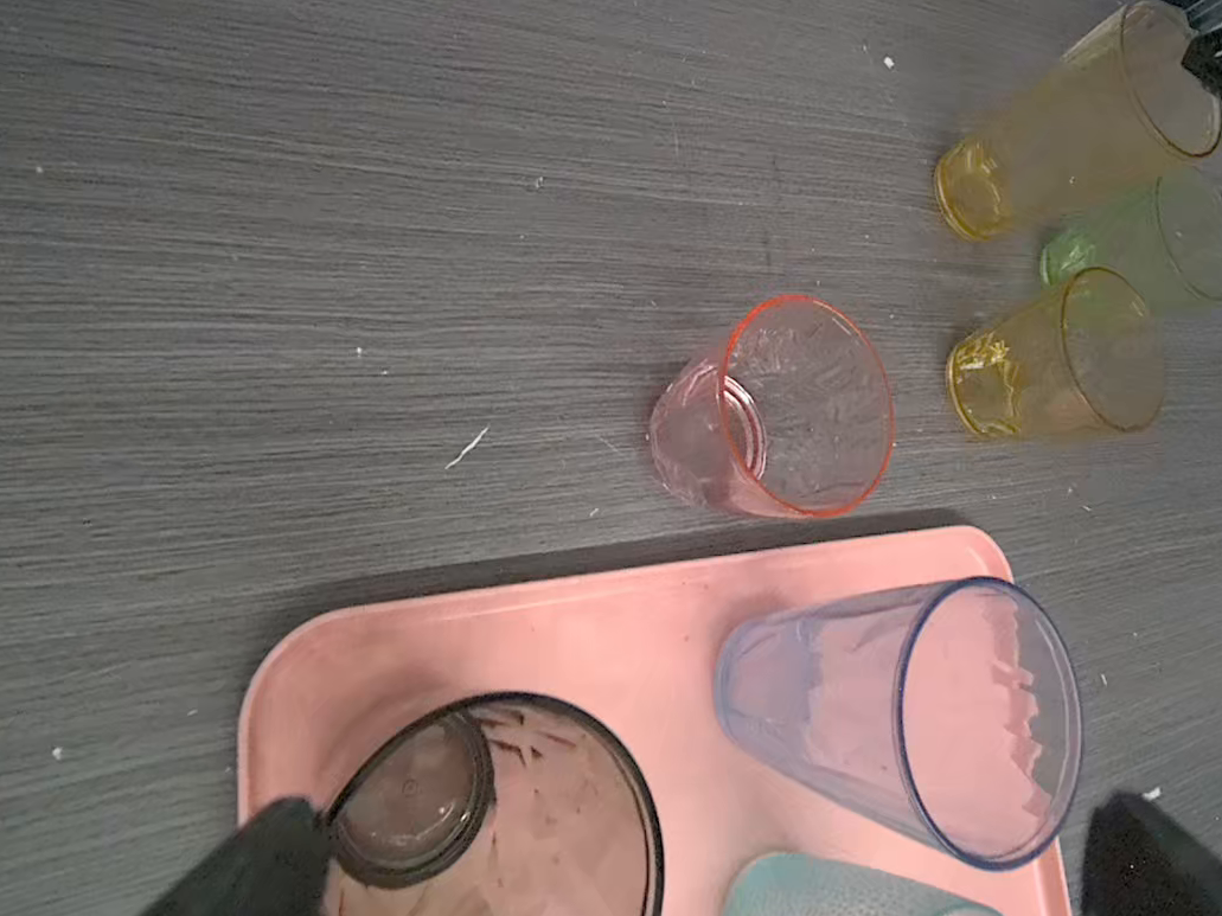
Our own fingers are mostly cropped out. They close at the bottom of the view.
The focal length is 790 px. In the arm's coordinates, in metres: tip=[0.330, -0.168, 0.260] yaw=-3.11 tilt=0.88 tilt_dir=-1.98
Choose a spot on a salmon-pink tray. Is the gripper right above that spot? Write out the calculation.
Salmon-pink tray: at (612, 642)
Where the gripper would land: (395, 718)
Error right in the picture ≈ 0.088 m
Error up in the picture ≈ 0.026 m
Picture right, in the arm's axes = (cos(yaw), sin(yaw)) = (cos(-3.11), sin(-3.11)) = (-1.000, -0.032)
Picture up, in the arm's axes = (-sin(yaw), cos(yaw)) = (0.032, -1.000)
Move = error right × picture right + error up × picture up = 0.088 × (-1.000, -0.032) + 0.026 × (0.032, -1.000) = (-0.087, -0.029) m
Target = tip + move = (0.330, -0.168) + (-0.087, -0.029) = (0.243, -0.197) m
Length of the move = √((-0.087)² + (-0.029)²) = 0.092 m
Lined up (within 0.02 m)? 0.092 ≥ 0.02, so no
